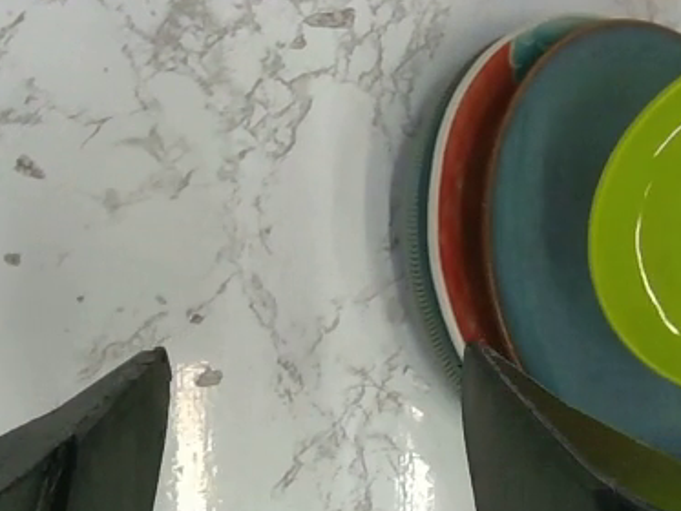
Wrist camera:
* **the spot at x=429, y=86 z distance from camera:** 13.7 inches
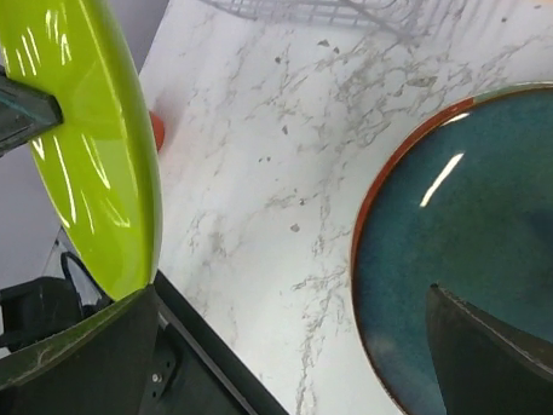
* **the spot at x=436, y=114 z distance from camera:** 14.4 inches
